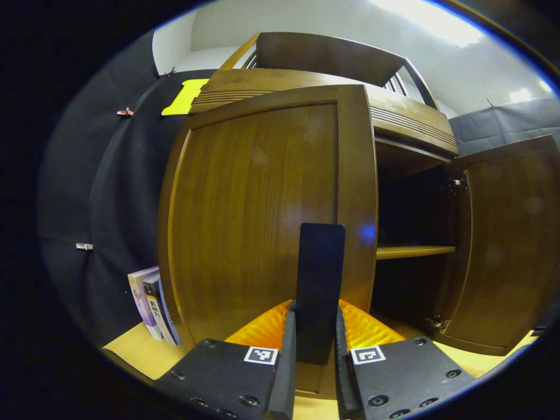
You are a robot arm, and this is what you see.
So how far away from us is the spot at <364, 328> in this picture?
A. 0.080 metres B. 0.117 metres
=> A. 0.080 metres
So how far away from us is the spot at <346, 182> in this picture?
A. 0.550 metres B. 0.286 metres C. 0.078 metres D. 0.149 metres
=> D. 0.149 metres
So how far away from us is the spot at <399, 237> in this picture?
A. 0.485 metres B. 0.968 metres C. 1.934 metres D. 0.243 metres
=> A. 0.485 metres
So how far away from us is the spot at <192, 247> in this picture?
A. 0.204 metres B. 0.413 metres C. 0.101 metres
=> A. 0.204 metres
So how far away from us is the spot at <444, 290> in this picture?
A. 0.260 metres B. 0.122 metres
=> A. 0.260 metres
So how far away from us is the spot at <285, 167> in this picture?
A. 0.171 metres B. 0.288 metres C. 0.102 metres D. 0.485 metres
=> A. 0.171 metres
